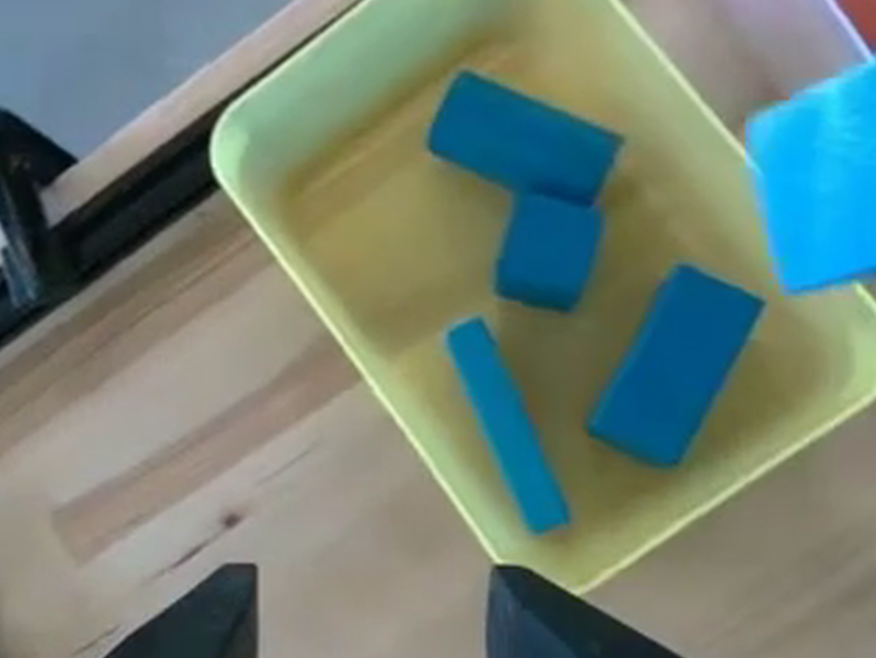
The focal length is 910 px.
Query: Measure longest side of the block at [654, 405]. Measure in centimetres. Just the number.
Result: 5.9
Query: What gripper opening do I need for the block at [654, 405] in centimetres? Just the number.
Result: 3.0
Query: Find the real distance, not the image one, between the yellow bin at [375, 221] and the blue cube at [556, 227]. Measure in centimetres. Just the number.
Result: 6.9
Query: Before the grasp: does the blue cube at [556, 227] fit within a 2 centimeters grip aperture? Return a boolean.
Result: False
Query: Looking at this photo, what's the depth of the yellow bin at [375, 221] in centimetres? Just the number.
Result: 33.4
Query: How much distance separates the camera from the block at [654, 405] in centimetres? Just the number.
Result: 28.6
